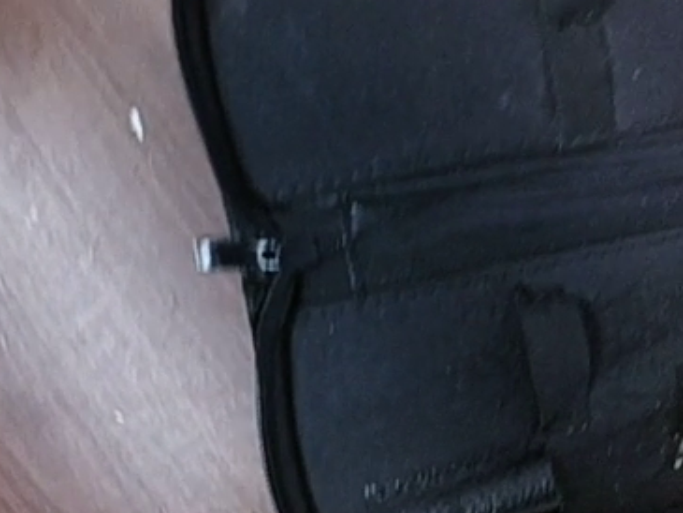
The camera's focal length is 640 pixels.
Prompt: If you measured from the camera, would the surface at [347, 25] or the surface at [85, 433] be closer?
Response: surface at [347, 25]

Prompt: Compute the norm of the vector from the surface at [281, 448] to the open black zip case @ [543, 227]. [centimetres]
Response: 10.0

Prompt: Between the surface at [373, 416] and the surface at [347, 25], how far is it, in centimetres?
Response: 11.0

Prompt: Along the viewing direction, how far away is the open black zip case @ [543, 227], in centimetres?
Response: 18.1

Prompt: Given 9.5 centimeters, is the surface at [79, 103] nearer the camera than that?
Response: Nope.

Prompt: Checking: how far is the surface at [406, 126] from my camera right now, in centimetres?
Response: 17.5

